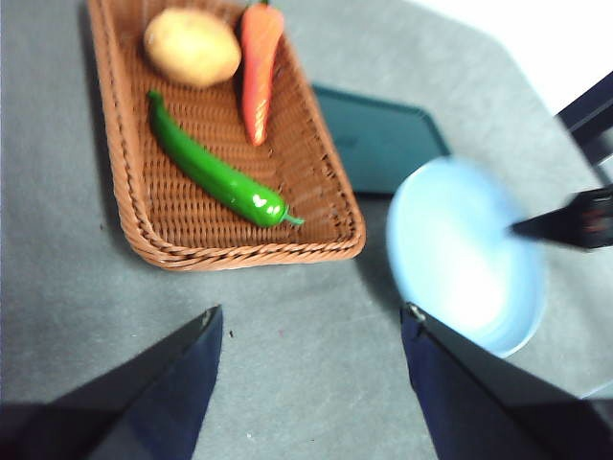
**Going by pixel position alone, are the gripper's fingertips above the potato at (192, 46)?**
No.

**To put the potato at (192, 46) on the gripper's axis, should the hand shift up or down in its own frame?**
You'd move up.

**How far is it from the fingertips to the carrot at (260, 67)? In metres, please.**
Around 0.34 metres, I'd say.

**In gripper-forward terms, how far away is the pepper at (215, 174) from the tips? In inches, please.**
Something like 9 inches.

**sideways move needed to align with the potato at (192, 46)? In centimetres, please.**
Maybe 10 centimetres to the left.

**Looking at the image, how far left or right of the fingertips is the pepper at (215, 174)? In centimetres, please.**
From here, 8 centimetres to the left.

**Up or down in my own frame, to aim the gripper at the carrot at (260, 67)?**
The gripper should go up.

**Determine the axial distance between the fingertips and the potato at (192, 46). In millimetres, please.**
I'd say 280 millimetres.

